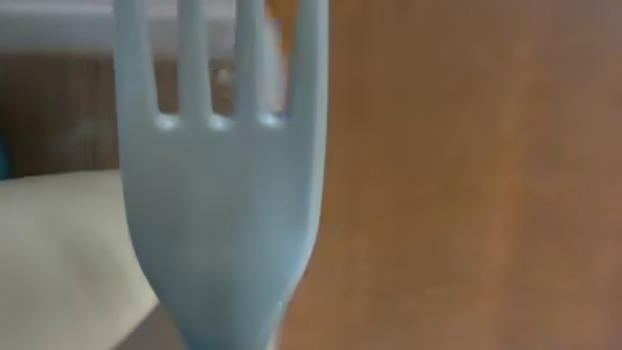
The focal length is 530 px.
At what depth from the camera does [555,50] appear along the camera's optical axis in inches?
8.81

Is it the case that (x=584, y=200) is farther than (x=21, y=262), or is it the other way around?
(x=584, y=200)

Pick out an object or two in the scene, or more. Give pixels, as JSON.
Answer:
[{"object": "pale blue plastic fork", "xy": [223, 205]}]

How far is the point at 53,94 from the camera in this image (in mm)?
262

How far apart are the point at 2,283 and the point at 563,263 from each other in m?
0.214

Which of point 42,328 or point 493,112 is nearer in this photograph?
point 42,328

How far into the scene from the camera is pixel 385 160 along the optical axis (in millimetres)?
239

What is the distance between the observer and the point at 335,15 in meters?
0.235

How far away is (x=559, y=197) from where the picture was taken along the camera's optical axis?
0.754ft

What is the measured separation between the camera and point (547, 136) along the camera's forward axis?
0.748 ft

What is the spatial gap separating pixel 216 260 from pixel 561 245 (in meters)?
0.191

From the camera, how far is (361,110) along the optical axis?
238 millimetres

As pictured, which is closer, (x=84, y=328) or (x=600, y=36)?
(x=84, y=328)

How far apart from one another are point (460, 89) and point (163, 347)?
0.194 metres

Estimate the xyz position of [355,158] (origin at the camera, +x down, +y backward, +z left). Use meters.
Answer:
(-0.007, -0.242, -0.019)

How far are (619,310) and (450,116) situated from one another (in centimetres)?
10.5

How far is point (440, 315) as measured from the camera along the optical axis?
0.799ft

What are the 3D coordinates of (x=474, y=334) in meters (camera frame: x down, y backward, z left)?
(0.071, -0.242, -0.072)
